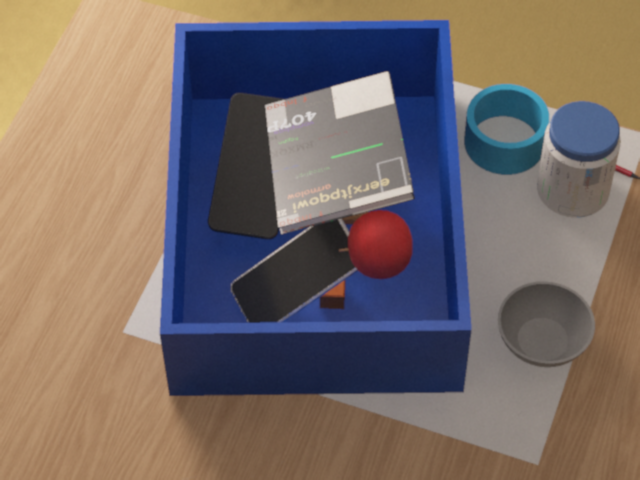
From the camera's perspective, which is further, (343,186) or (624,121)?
(624,121)

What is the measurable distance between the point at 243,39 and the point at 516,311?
0.424 metres

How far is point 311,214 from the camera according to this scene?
1687mm

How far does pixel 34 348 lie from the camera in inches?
69.43

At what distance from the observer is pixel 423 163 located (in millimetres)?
1895

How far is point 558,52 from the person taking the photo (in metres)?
3.220

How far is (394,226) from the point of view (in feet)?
5.502

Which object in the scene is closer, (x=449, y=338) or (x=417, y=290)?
(x=449, y=338)

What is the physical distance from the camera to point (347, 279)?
71.12 inches

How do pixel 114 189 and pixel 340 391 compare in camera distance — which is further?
pixel 114 189

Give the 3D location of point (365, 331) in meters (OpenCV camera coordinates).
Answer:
(0.044, 0.088, 1.632)

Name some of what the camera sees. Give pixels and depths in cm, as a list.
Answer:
- book (337, 153): 174.5 cm

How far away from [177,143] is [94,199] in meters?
0.158

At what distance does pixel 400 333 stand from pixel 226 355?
17.3 centimetres

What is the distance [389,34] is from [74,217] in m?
0.399

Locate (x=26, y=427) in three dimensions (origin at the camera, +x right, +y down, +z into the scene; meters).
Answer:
(-0.296, 0.189, 1.710)

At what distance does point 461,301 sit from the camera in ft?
5.415

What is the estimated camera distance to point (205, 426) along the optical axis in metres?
1.710
